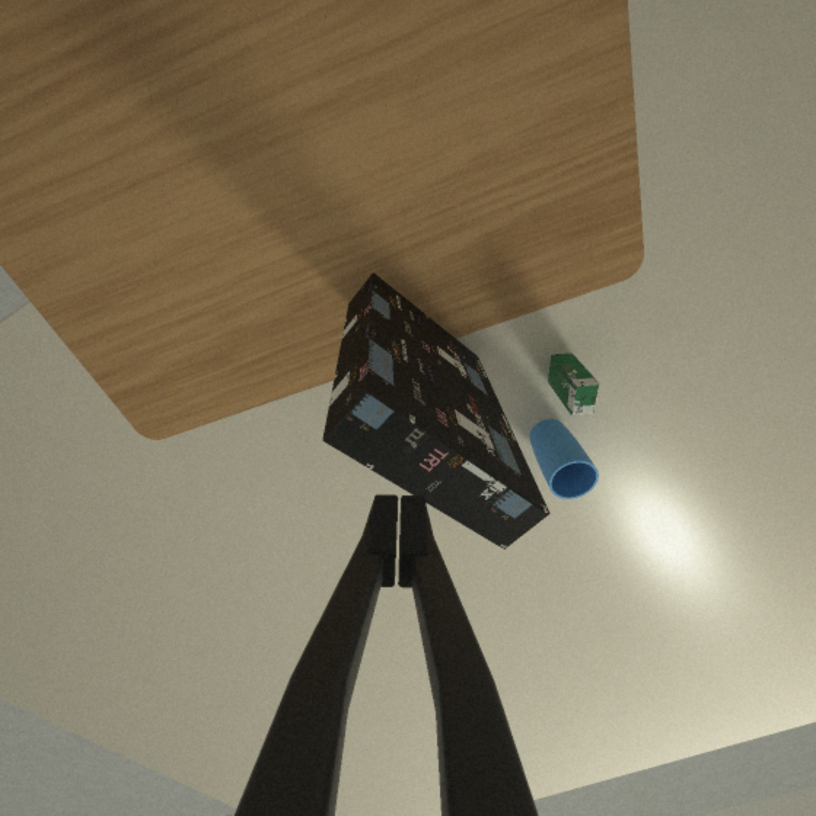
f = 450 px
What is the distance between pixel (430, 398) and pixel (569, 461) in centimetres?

16.8

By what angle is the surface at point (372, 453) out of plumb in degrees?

90

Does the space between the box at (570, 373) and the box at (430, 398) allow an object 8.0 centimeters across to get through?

no

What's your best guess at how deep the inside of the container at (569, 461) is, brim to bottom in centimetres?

5.5

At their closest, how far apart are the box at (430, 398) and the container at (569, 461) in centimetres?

8.0

